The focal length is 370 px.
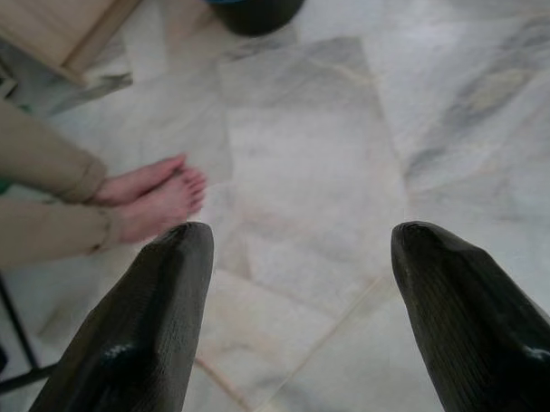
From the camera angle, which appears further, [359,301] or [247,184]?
[247,184]

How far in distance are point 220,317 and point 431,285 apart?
0.70m

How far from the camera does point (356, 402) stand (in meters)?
0.61

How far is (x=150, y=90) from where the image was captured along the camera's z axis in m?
0.92

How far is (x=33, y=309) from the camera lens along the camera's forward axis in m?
0.88

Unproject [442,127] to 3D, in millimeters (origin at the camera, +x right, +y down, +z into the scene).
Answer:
(316, -149, 692)

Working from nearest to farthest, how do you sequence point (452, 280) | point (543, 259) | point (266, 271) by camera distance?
point (452, 280) < point (543, 259) < point (266, 271)

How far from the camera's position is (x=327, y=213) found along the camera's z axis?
71.4cm

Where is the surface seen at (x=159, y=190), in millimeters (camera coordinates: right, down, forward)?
(-251, -33, 800)

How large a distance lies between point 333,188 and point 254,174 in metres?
0.17

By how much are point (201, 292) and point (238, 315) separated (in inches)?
25.90

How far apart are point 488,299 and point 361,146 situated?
692 millimetres

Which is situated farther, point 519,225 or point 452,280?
point 519,225

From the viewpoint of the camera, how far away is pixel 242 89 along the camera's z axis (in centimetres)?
85.3

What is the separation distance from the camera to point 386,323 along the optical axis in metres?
0.63

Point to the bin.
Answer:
(255, 4)

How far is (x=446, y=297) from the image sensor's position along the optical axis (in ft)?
0.23

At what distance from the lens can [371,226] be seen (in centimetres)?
68.0
